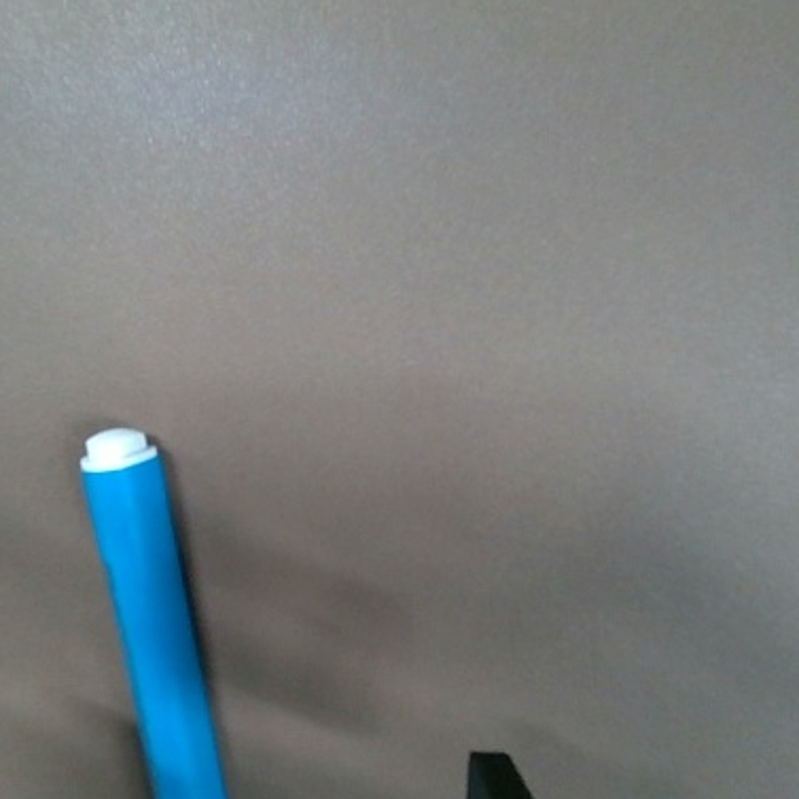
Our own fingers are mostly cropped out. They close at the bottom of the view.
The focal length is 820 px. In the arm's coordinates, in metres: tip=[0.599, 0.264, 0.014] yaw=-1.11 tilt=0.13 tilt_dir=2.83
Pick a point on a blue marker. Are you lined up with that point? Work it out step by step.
Blue marker: at (121, 469)
Going straight down, the gripper lands at: (244, 734)
Offset right in the picture ~ -0.020 m
Offset up in the picture ~ 0.061 m
Picture right, in the arm's axes = (cos(yaw), sin(yaw)) = (cos(-1.11), sin(-1.11)) = (0.445, -0.896)
Picture up, in the arm's axes = (-sin(yaw), cos(yaw)) = (0.896, 0.445)
Move = offset right * picture right + offset up * picture up = -0.020 * (0.445, -0.896) + 0.061 * (0.896, 0.445) = (0.046, 0.045) m
New position = tip + move = (0.599, 0.264) + (0.046, 0.045) = (0.645, 0.309) m
Length of the move = sqrt(0.046**2 + 0.045**2) = 0.064 m
Lined up (within 0.02 m)? 0.064 >= 0.02, so no
